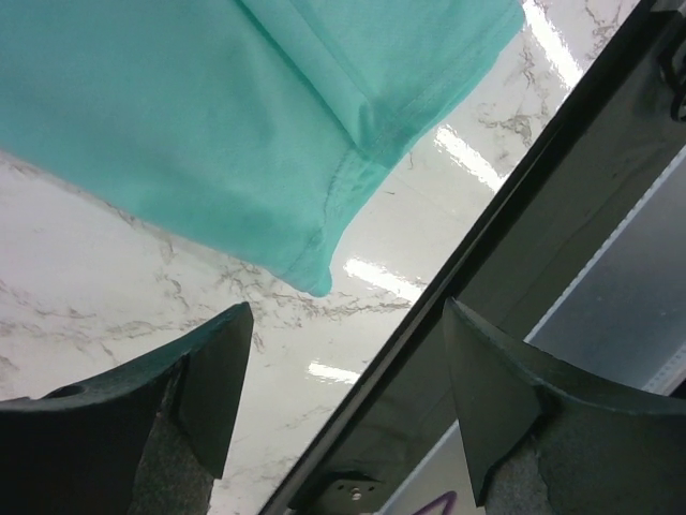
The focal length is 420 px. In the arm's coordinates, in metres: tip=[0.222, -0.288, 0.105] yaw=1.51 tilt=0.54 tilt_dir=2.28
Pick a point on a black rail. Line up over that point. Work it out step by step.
Black rail: pixel (475, 233)
Going straight down, the gripper lands at: (292, 237)
Error right in the picture ≈ 0.146 m
Error up in the picture ≈ -0.044 m
Picture right, in the arm's axes = (cos(yaw), sin(yaw)) = (cos(1.51), sin(1.51)) = (0.061, 0.998)
Picture up, in the arm's axes = (-sin(yaw), cos(yaw)) = (-0.998, 0.061)
Move = error right * picture right + error up * picture up = 0.146 * (0.061, 0.998) + (-0.044) * (-0.998, 0.061) = (0.053, 0.143) m
Target = tip + move = (0.222, -0.288) + (0.053, 0.143) = (0.275, -0.145) m
Length of the move = sqrt(0.053^2 + 0.143^2) = 0.153 m
Already lined up (within 0.02 m)? 0.153 >= 0.02, so no
